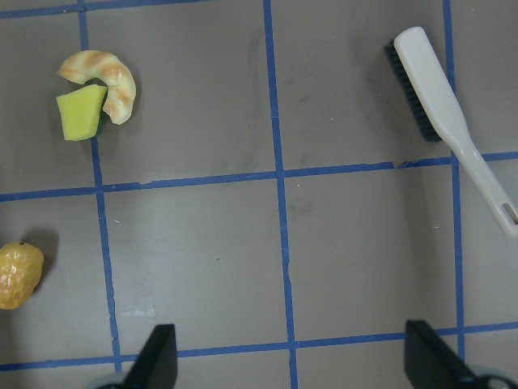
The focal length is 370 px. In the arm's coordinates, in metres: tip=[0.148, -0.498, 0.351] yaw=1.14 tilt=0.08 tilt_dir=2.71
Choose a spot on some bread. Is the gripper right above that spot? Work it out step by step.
Bread: at (109, 77)
Going straight down, the gripper lands at: (270, 233)
Error right in the picture ≈ -0.202 m
Error up in the picture ≈ 0.204 m
Picture right, in the arm's axes = (cos(yaw), sin(yaw)) = (cos(1.14), sin(1.14)) = (0.418, 0.909)
Picture up, in the arm's axes = (-sin(yaw), cos(yaw)) = (-0.909, 0.418)
Move = error right * picture right + error up * picture up = -0.202 * (0.418, 0.909) + 0.204 * (-0.909, 0.418) = (-0.270, -0.098) m
Goal = tip + move = (0.148, -0.498) + (-0.270, -0.098) = (-0.122, -0.596) m
Length of the move = sqrt((-0.270)^2 + (-0.098)^2) = 0.287 m
Lined up (within 0.02 m)? 0.287 >= 0.02, so no
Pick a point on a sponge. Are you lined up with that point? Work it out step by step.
Sponge: at (82, 113)
Going straight down, the gripper lands at: (270, 233)
Error right in the picture ≈ -0.237 m
Error up in the picture ≈ 0.159 m
Picture right, in the arm's axes = (cos(yaw), sin(yaw)) = (cos(1.14), sin(1.14)) = (0.418, 0.909)
Picture up, in the arm's axes = (-sin(yaw), cos(yaw)) = (-0.909, 0.418)
Move = error right * picture right + error up * picture up = -0.237 * (0.418, 0.909) + 0.159 * (-0.909, 0.418) = (-0.244, -0.149) m
Goal = tip + move = (0.148, -0.498) + (-0.244, -0.149) = (-0.096, -0.647) m
Length of the move = sqrt((-0.244)^2 + (-0.149)^2) = 0.286 m
Lined up (within 0.02 m)? 0.286 >= 0.02, so no
